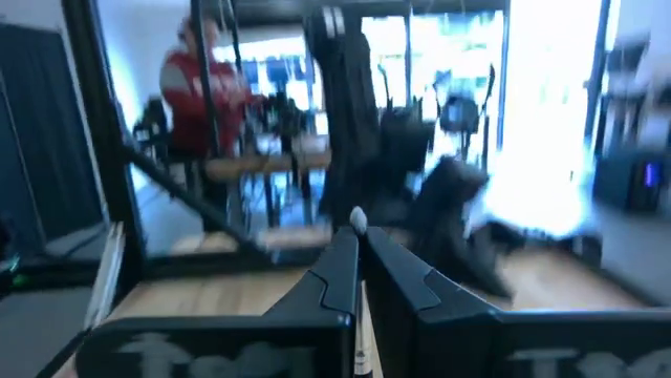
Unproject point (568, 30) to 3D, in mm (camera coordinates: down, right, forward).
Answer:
(-1626, 2480, 3553)

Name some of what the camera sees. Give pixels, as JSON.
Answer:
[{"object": "makeup brush", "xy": [359, 316]}]

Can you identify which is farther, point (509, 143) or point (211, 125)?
point (509, 143)

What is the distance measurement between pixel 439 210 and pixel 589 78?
4192mm

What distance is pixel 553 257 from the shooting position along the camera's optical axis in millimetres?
570

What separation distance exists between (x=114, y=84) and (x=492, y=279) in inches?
22.03

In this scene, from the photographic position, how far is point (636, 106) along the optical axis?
3001 mm

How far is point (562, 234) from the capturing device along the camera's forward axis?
1.943ft

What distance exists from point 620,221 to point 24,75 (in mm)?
4745

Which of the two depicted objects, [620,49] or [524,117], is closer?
[620,49]

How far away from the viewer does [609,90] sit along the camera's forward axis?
3.26 meters

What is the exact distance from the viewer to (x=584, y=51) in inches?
137.72

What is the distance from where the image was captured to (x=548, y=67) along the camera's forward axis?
3740mm

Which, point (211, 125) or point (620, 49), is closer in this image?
point (211, 125)

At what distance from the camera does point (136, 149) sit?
1.689 ft

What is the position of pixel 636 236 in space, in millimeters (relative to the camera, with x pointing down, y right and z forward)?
(367, 2166, 2407)

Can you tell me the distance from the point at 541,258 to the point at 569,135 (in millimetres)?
3877

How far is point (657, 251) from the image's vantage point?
85.86 inches
